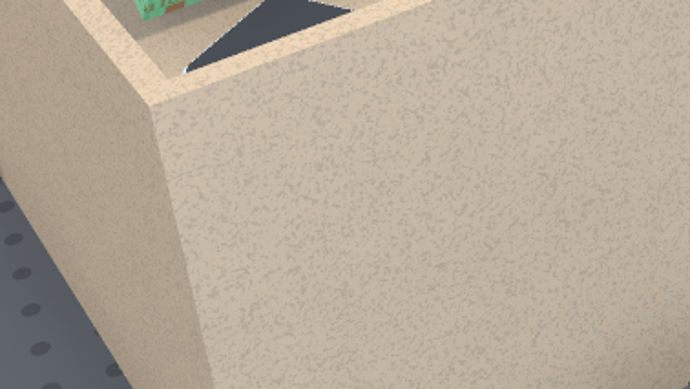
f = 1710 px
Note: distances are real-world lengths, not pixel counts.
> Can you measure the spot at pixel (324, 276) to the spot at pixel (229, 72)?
0.070 m.
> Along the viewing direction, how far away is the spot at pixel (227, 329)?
0.441 m.
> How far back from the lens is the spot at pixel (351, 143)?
0.429 m.
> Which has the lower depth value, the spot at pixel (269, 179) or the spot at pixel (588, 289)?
The spot at pixel (269, 179).
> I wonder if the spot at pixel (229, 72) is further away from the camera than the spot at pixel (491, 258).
No.
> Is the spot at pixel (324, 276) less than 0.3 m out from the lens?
No.
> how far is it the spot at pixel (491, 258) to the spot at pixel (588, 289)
0.040 m.
